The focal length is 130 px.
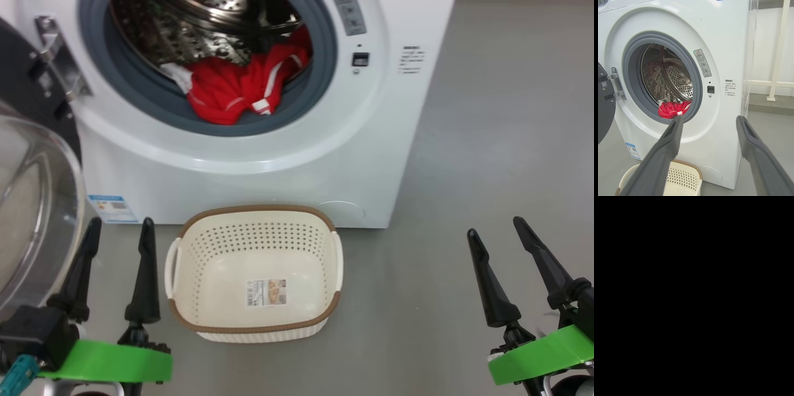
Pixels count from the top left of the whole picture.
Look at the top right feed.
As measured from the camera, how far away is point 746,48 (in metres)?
0.312

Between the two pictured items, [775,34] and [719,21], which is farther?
[775,34]

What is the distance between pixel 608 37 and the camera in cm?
46.2

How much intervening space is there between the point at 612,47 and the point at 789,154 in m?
0.955

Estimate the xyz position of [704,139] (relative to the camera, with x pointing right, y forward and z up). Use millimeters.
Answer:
(29, 470, -144)

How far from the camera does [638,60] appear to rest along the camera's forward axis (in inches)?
20.82

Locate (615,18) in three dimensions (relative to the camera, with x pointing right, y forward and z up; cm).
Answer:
(-25.4, 41.9, 25.0)

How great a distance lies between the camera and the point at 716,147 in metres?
0.464

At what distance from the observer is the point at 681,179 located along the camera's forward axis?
0.578 meters

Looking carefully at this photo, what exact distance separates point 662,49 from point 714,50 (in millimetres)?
498

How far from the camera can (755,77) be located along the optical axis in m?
1.067

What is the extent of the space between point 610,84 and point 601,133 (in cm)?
19.1

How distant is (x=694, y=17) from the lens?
323 millimetres

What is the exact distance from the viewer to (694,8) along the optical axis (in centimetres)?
31.4

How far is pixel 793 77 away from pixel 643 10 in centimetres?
109.4

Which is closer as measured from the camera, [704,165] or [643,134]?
[704,165]

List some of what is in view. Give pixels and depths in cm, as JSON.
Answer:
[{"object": "pale railing", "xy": [778, 54], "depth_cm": 89.6}]

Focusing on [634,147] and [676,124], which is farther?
[634,147]
